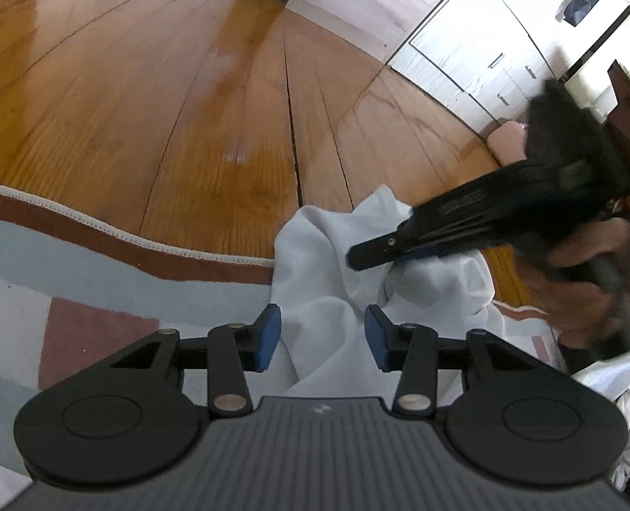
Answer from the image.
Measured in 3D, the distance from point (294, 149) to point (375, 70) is seventy centimetres.
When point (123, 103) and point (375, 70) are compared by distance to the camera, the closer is point (123, 103).
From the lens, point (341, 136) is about forty-three centimetres away.
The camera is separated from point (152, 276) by eighteen centimetres.
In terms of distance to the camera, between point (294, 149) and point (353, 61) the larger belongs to point (353, 61).
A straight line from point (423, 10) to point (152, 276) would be one hundred twenty-three centimetres long.
